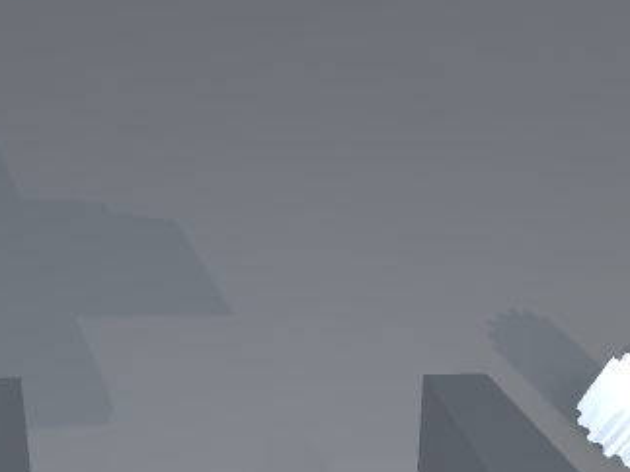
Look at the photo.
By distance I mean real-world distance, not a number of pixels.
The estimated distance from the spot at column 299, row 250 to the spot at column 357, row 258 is 0.026 meters.
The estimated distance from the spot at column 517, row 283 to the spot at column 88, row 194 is 0.200 meters.
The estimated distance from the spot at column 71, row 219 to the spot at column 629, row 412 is 0.225 meters.
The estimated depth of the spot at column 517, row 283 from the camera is 0.237 meters.
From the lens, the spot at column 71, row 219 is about 0.242 meters away.
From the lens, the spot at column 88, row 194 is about 0.257 meters away.
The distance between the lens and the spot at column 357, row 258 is 0.240 meters.
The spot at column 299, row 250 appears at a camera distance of 0.241 meters.
